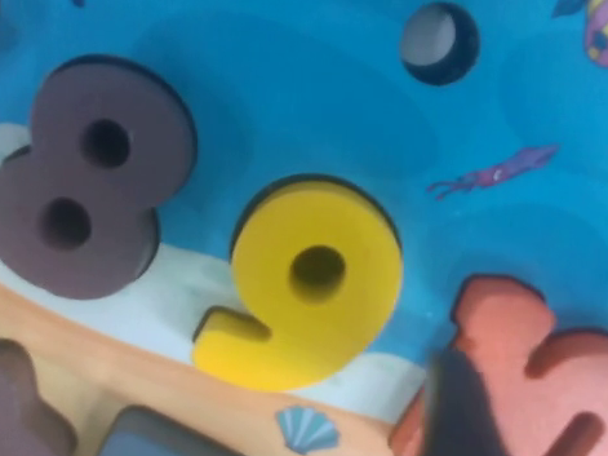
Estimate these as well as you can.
Prompt: What's the depth of the board at 297,54 in this frame in centimeters? Round it. Answer in JSON.
Response: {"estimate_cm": 12}

Prompt: Compute the depth of the spot at 134,70 in camera coordinates. In centimeters, please. Round it. Answer in JSON.
Response: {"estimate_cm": 12}

Prompt: What's the length of the vector from the board at 297,54 to the spot at 222,167 in centimeters? Round it. Answer in JSON.
Response: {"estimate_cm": 2}

Prompt: how far away is the spot at 191,270 from the camera in this shot
In centimeters, please. Round it. Answer in JSON.
Response: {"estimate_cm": 13}

